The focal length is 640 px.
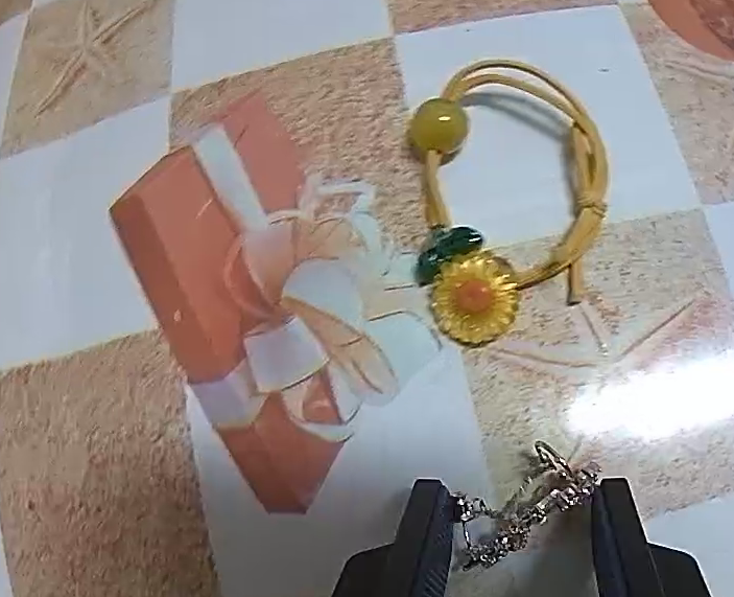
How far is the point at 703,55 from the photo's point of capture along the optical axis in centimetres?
15.1

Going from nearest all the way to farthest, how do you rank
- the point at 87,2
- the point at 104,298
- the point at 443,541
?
the point at 443,541 < the point at 104,298 < the point at 87,2

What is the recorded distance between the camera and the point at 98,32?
0.188 meters

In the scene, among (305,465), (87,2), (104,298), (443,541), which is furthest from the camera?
(87,2)

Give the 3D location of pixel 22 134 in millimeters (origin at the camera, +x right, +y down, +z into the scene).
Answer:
(-112, -51, 180)

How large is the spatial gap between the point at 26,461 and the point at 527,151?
149mm

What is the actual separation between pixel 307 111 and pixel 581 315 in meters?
0.086

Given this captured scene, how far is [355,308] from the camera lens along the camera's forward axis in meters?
0.145

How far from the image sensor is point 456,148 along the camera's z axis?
0.501ft

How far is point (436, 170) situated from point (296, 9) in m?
0.072

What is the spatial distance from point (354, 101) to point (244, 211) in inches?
1.55

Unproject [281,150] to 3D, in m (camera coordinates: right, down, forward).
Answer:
(-0.023, -0.037, 0.161)

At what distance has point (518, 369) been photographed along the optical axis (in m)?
0.135

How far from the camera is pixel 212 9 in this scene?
0.593 ft

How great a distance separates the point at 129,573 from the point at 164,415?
3.8cm

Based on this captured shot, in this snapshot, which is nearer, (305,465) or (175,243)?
(305,465)

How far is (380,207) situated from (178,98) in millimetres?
71

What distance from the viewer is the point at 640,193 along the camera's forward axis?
142 millimetres

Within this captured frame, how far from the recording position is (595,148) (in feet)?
0.461

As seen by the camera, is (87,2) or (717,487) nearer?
(717,487)

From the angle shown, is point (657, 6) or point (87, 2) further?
point (87, 2)

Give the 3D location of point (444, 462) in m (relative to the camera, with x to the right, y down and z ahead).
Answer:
(0.016, 0.034, 0.132)

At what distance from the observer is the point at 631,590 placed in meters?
0.080
